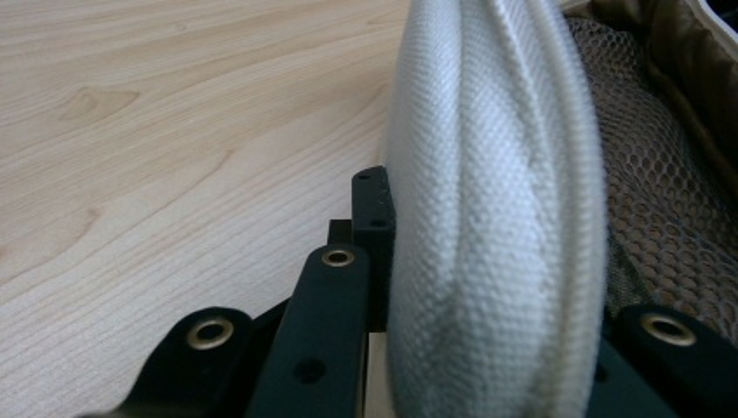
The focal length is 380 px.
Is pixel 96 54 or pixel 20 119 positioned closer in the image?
pixel 20 119

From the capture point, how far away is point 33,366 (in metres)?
0.125

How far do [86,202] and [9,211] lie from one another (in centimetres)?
2.6

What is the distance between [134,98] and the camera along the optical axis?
0.652 feet

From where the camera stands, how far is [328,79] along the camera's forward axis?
241mm

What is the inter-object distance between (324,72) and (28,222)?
0.171 m

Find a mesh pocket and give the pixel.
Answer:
(669, 201)

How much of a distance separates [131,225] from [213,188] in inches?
1.45

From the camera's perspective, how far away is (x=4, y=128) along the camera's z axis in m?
0.172

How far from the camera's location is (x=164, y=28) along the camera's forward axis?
0.236 meters

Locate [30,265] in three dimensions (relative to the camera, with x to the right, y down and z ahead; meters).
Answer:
(-0.128, 0.021, 0.142)

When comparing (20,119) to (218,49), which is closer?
(20,119)

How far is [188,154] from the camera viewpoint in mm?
185

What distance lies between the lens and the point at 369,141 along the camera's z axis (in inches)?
8.51

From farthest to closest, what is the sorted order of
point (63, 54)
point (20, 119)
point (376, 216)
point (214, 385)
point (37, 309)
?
point (63, 54) → point (20, 119) → point (37, 309) → point (376, 216) → point (214, 385)

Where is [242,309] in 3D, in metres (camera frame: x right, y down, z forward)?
(-0.050, 0.039, 0.149)

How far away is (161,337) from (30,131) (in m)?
0.122

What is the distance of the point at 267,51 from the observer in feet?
0.800
